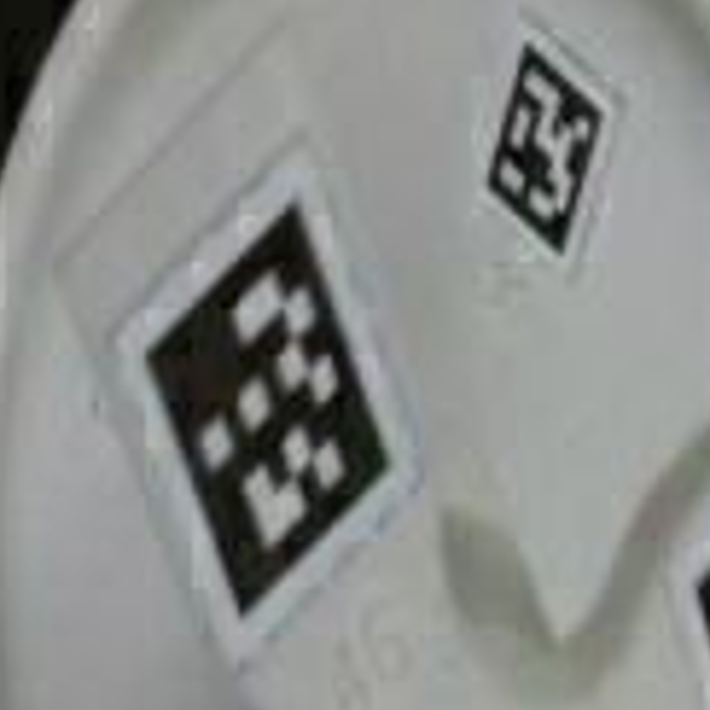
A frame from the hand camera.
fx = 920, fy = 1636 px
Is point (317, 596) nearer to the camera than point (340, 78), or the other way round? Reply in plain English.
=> Point (317, 596) is the nearer one.
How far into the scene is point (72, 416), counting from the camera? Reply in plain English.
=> 20.6 centimeters.
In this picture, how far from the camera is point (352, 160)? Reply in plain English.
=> About 20.4 centimeters.
